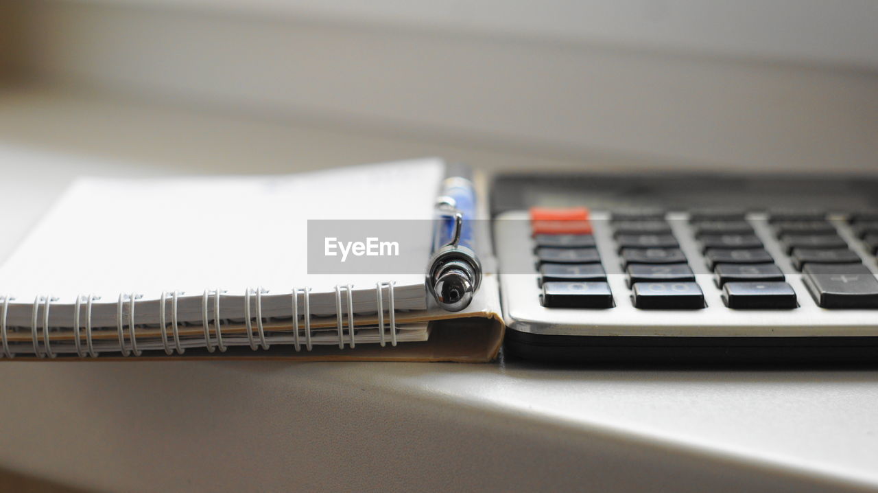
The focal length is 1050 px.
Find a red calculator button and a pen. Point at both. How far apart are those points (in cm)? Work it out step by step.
Red calculator button: pixel (558, 213), depth ≈ 27.9 cm
Pen: pixel (455, 242), depth ≈ 22.8 cm
Gap in the image plane ≈ 2.9 cm
Depth gap = 27.9 - 22.8 = 5.1 cm
Total distance = √(gap in the image plane² + depth gap²) = √(2.9² + 5.1²) = 5.9 cm
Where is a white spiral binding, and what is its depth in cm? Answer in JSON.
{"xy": [175, 323], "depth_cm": 22.4}
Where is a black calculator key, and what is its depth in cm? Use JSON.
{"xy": [577, 295], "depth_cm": 22.9}
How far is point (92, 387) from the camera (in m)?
0.235
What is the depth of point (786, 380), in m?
0.221
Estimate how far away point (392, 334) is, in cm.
22.5
